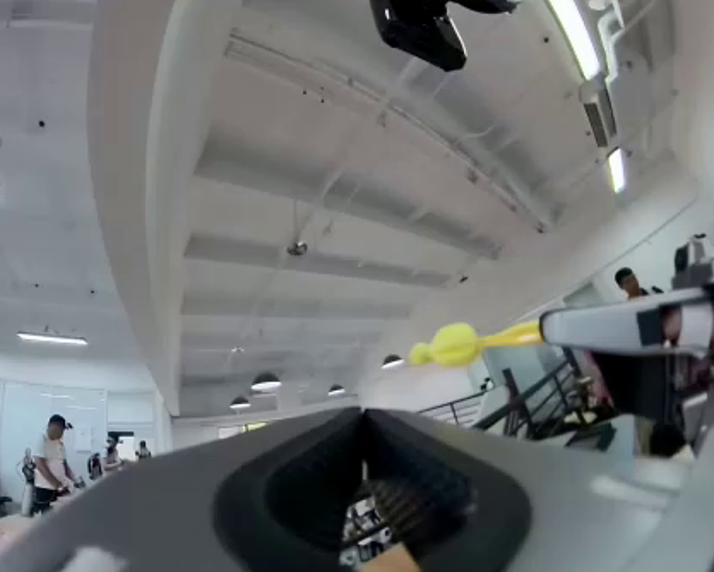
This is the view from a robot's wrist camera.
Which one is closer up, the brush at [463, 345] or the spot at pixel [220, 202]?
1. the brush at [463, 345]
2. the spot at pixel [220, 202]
1
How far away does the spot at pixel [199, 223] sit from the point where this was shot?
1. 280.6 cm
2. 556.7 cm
1
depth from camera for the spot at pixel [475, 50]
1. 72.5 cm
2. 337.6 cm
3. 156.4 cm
3
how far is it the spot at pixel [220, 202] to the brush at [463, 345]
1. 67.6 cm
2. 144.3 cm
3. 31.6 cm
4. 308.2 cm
4
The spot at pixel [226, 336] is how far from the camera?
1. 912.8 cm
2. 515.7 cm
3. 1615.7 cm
2
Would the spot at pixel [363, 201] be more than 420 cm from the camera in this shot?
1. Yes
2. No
2
